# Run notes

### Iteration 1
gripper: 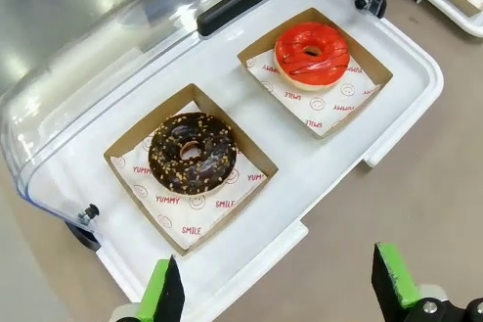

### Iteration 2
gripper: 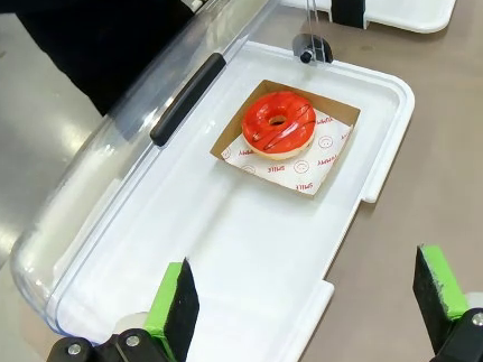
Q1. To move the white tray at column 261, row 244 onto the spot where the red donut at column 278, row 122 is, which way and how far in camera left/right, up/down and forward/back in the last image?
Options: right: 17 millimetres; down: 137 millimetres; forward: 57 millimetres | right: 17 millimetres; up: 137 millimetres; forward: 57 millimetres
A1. right: 17 millimetres; up: 137 millimetres; forward: 57 millimetres

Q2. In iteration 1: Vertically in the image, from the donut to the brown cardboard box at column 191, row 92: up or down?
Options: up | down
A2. up

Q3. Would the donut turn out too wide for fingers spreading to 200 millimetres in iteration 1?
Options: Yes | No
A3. No

